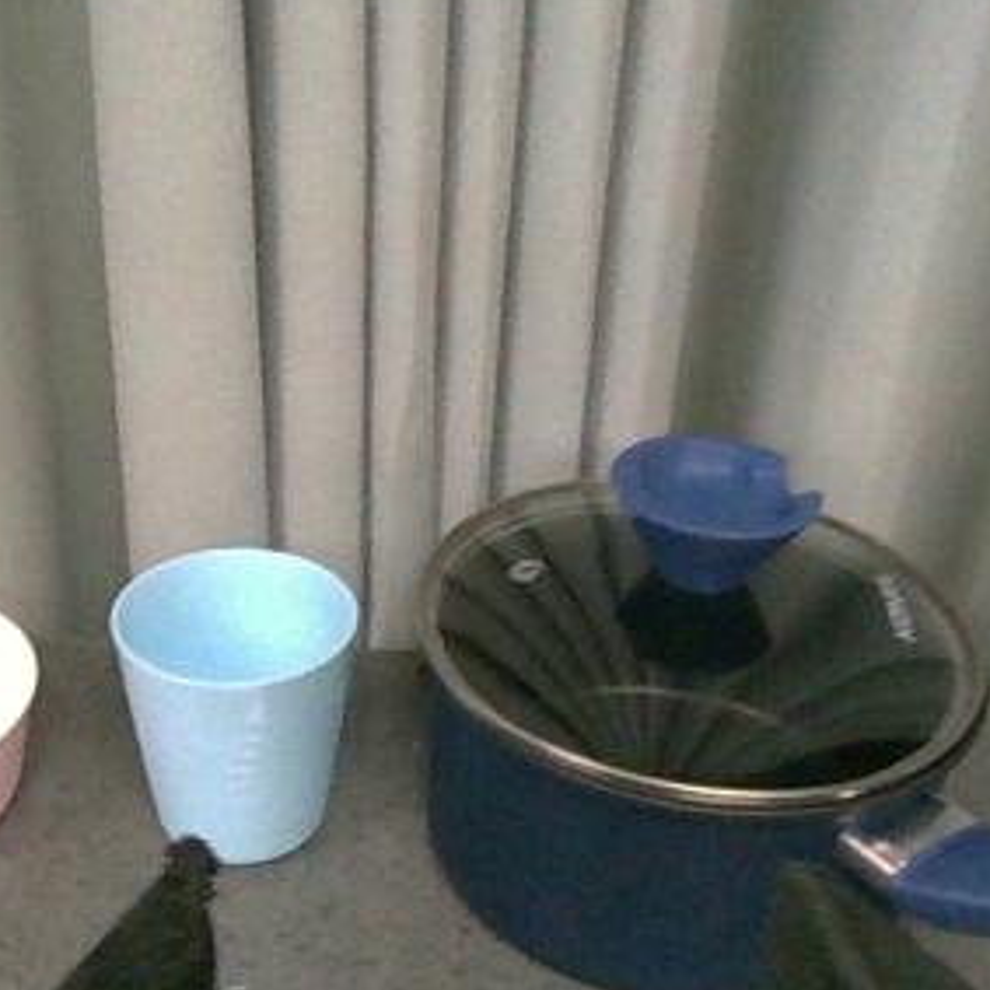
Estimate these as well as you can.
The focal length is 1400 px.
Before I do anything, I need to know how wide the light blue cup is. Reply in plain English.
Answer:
Approximately 6.4 centimetres.
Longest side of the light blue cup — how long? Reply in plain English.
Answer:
I'd say 10.5 centimetres.
